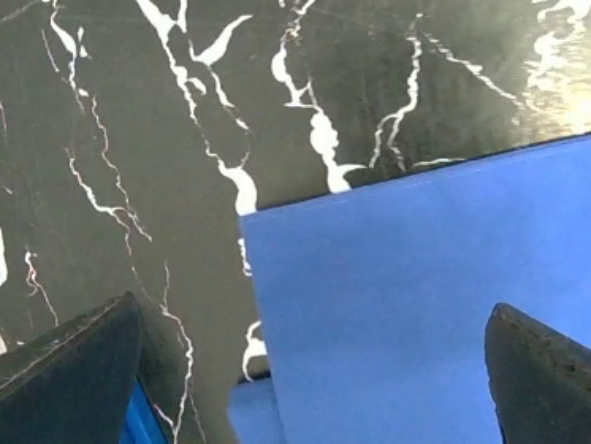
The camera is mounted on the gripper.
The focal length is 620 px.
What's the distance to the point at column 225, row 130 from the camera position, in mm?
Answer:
211 mm
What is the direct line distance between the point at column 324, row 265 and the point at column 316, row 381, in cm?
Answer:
4 cm
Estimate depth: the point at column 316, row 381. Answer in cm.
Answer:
21 cm
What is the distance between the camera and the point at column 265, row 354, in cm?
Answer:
22 cm
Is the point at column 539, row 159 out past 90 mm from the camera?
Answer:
Yep
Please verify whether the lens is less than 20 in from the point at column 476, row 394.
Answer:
Yep
